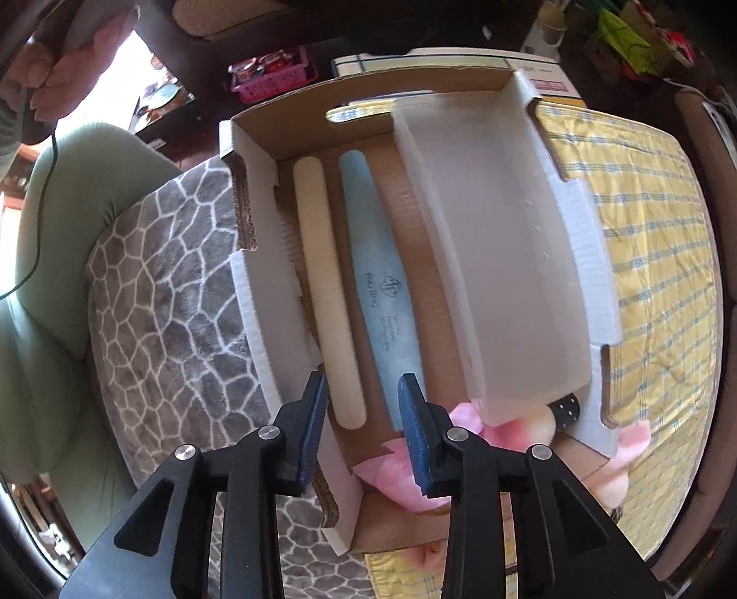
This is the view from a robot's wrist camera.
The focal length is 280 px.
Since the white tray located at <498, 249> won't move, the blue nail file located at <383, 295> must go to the right in the image to meet it.
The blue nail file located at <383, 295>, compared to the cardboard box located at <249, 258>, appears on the right side in the image.
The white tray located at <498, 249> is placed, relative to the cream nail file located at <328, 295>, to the right in this shot.
